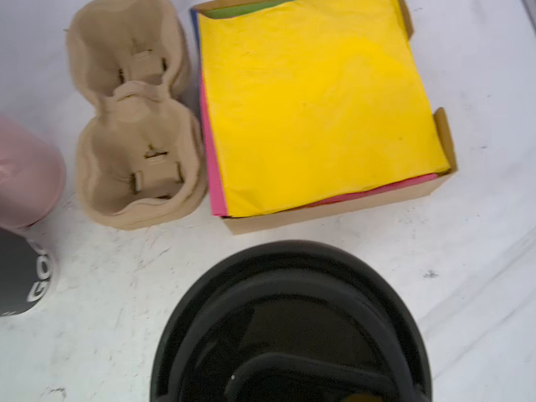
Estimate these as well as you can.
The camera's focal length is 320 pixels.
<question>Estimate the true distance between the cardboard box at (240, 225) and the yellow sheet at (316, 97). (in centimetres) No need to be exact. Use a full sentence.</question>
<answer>A string stretched from the cardboard box at (240, 225) to the yellow sheet at (316, 97) would measure 13 centimetres.</answer>
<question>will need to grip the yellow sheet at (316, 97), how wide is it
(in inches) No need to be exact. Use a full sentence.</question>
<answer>The width across the yellow sheet at (316, 97) works out to 8 inches.</answer>
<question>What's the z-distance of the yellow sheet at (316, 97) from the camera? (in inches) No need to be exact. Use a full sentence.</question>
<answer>The range from the camera to the yellow sheet at (316, 97) is 12 inches.</answer>
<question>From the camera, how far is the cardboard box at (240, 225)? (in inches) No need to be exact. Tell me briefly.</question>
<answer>The depth of the cardboard box at (240, 225) is 11 inches.</answer>
